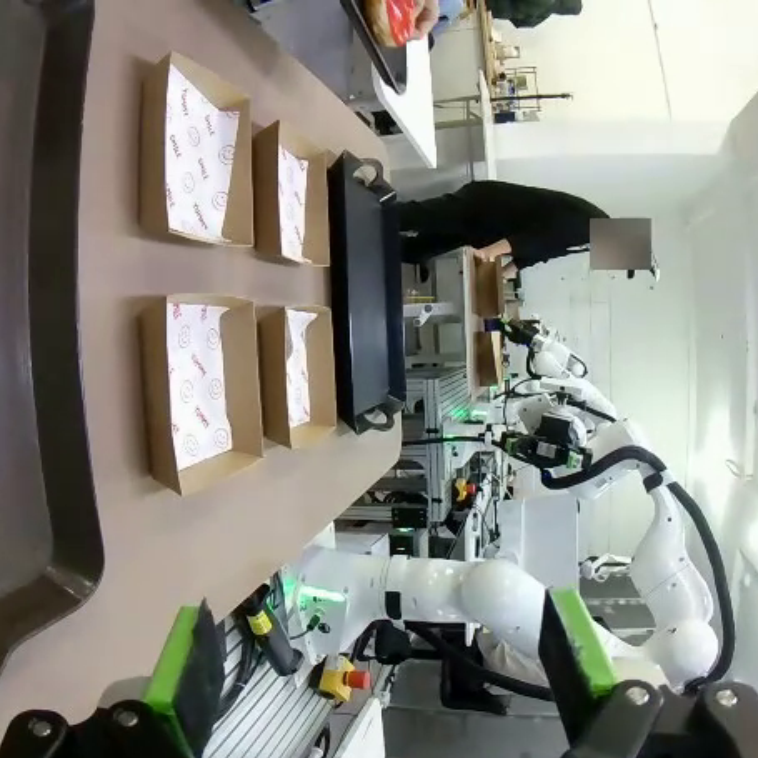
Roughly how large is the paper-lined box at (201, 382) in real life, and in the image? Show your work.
True span ≈ 15.3 cm
Opposite edges: (196, 295), (207, 485)
Apparent span = √((207 − 196)² + (485 − 295)²) = 190 px
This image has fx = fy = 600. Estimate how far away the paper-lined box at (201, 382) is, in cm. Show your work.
Distance from the camera = focal length × true span / apparent span = 600 × 15.3 / 190 = 48.3 cm
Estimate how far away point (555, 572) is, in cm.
269.2
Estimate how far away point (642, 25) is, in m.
3.221
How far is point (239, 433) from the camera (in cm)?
53.4
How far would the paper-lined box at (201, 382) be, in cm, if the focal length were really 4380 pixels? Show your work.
Distance from the camera = focal length × true span / apparent span = 4380 × 15.3 / 190 = 352.7 cm
